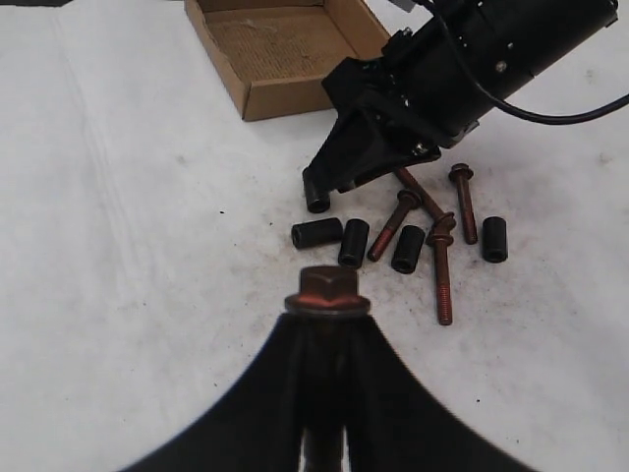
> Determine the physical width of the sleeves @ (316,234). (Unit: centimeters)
Around 1.7 centimeters.
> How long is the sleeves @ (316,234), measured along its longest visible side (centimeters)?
Around 3.6 centimeters.
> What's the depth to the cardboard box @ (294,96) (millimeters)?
Around 402 millimeters.
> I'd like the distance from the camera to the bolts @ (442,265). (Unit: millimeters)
Around 354 millimeters.
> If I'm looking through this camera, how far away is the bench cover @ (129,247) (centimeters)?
Around 31.0 centimeters.
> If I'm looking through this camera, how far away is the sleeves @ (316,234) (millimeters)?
Around 336 millimeters.
